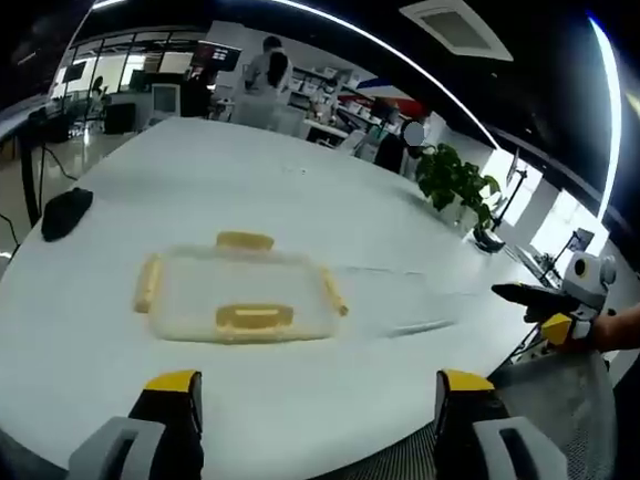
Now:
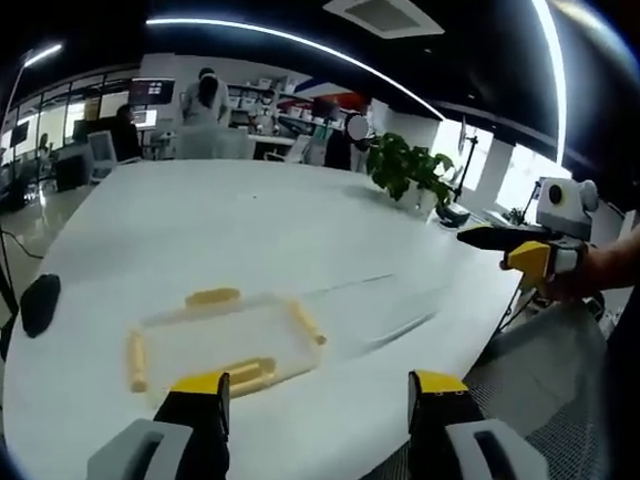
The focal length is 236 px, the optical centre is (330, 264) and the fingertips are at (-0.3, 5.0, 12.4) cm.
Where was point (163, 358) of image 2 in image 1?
[179, 285]
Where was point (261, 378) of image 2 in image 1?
[275, 329]
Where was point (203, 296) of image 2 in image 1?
[235, 237]
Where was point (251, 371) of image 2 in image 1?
[268, 317]
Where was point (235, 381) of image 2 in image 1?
[247, 325]
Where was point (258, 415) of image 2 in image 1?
[267, 366]
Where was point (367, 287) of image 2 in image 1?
[396, 278]
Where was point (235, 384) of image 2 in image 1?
[247, 329]
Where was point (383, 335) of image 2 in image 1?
[403, 326]
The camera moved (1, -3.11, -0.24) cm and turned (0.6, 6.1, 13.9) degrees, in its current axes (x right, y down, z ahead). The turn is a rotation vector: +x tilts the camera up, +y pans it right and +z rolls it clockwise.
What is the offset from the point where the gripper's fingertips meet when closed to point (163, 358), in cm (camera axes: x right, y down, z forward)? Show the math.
Match in image 1: (179, 285)
Lens distortion: too large to triangulate
Estimated depth ≈ 16.6 cm
Right of the camera ≈ -15.6 cm
Down from the camera ≈ 8.8 cm
From the fingertips = (right, down, depth) - fingertips = (-15.6, 8.8, 16.6) - (-0.3, 5.0, 12.4) = (-15.3, 3.8, 4.2) cm
Would the fingertips close on that exact spot? no
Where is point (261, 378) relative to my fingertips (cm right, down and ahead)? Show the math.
Match in image 1: (275, 329)
Lens distortion: too large to triangulate
Estimated depth ≈ 17.5 cm
Right of the camera ≈ -5.7 cm
Down from the camera ≈ 9.6 cm
From the fingertips = (right, down, depth) - fingertips = (-5.7, 9.6, 17.5) - (-0.3, 5.0, 12.4) = (-5.4, 4.6, 5.1) cm
Would the fingertips close on that exact spot? no
